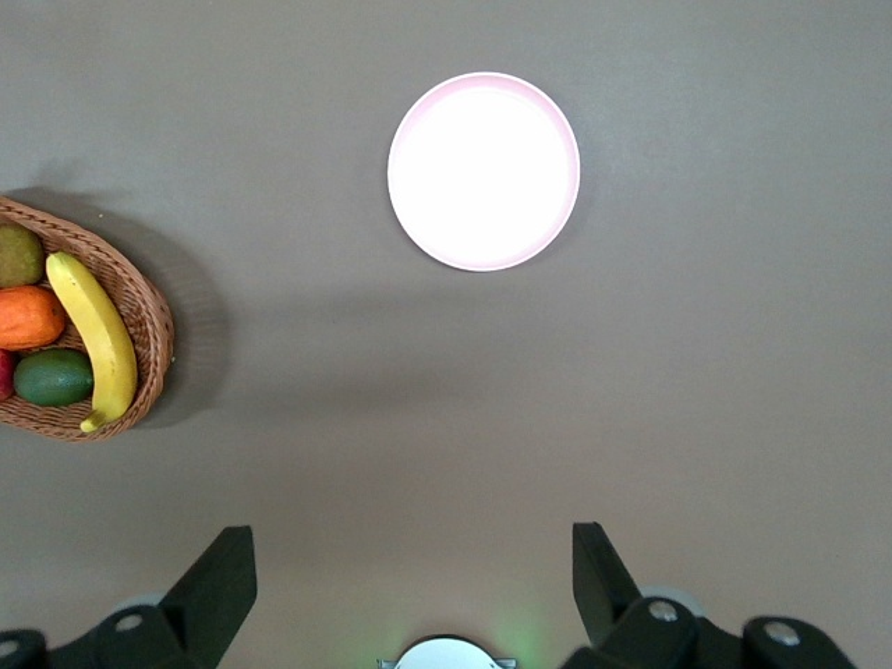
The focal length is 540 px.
The pink plate at column 481, row 169 less wide than 250 mm? Yes.
Depth estimate for the banana at column 95, row 337, please. Answer in millimeters. Tell me briefly. Approximately 584 mm.
Looking at this photo, what's the depth of the pink plate at column 481, row 169, in millimeters? Tell me briefly. Close to 564 mm.
Tell me how far it is between the pink plate at column 481, row 169 and the banana at column 95, row 337. Answer in millimeters. Tell me briefly. Approximately 456 mm.
